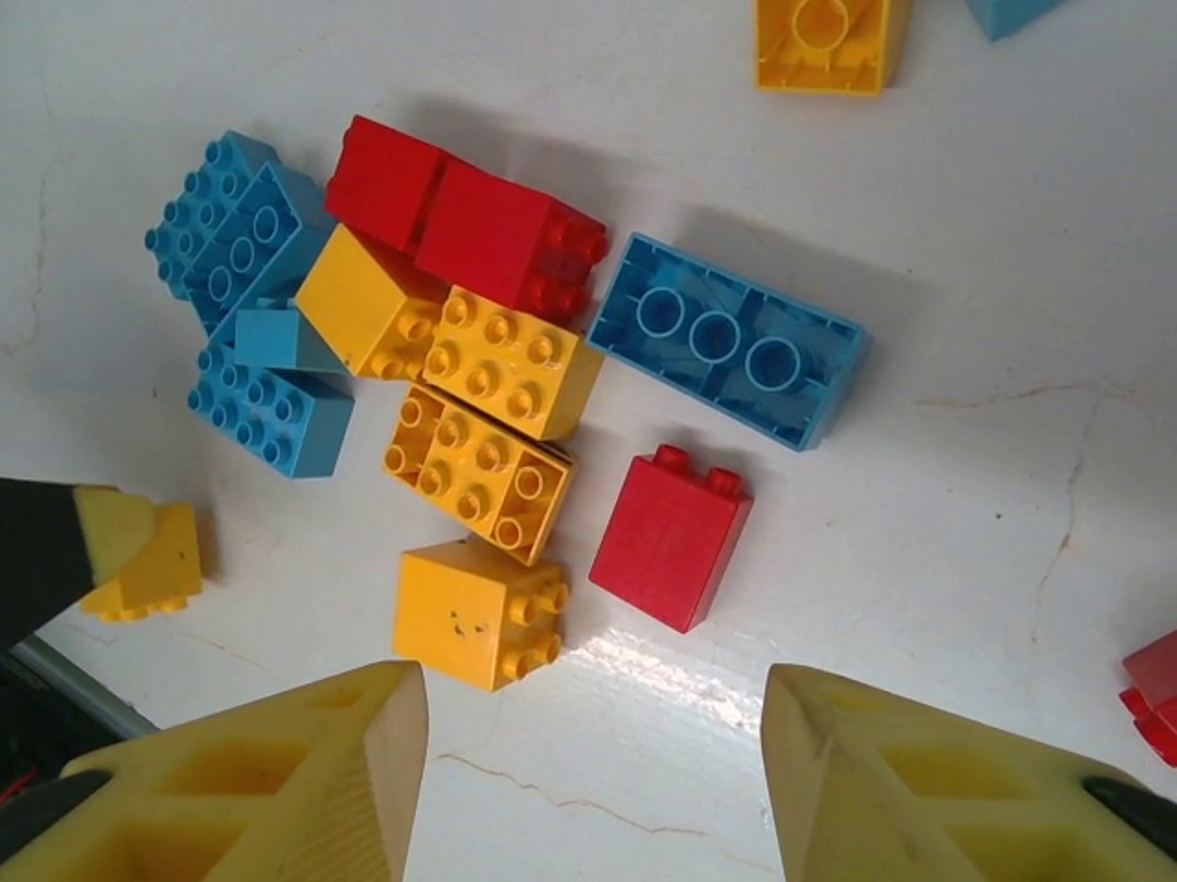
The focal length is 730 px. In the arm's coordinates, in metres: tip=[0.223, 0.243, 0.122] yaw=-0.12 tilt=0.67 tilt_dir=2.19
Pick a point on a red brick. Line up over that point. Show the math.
Red brick: pixel (670, 537)
Spot straight below the gripper: (788, 572)
Error right in the image ≈ -0.027 m
Error up in the image ≈ 0.010 m
Image right, in the arm's axes = (cos(yaw), sin(yaw)) = (cos(-0.12), sin(-0.12)) = (0.993, -0.120)
Image up, in the arm's axes = (-sin(yaw), cos(yaw)) = (0.120, 0.993)
Move = error right × image right + error up × image up = -0.027 × (0.993, -0.120) + 0.010 × (0.120, 0.993) = (-0.026, 0.013) m
Goal = tip + move = (0.223, 0.243) + (-0.026, 0.013) = (0.197, 0.256) m
Distance to move = √((-0.026)² + 0.013²) = 0.029 m
Lined up already (within 0.02 m)? 0.029 ≥ 0.02, so no
